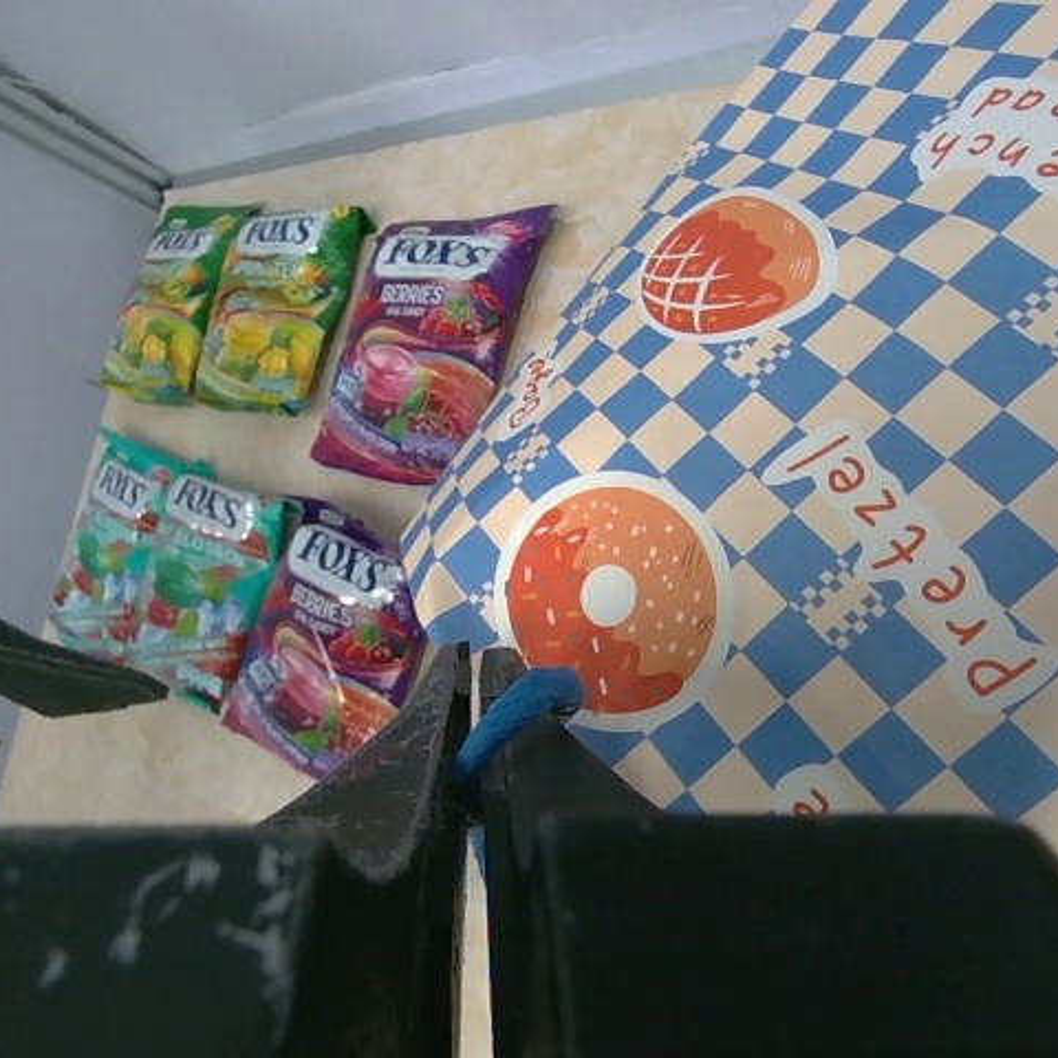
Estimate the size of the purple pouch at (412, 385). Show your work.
True span: about 15.4 cm
Endpoints: (383, 476), (467, 220)
Apparent span = sqrt((467 - 383)^2 + (476 - 220)^2) = 269 px
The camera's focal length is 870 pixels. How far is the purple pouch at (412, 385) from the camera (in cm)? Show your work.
Depth = focal length * true span / apparent span = 870 * 15.4 / 269 = 49.8 cm
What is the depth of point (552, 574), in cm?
17.4
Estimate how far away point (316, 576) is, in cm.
48.8
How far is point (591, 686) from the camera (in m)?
0.163
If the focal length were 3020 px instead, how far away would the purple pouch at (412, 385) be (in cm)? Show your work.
Depth = focal length * true span / apparent span = 3020 * 15.4 / 269 = 172.9 cm
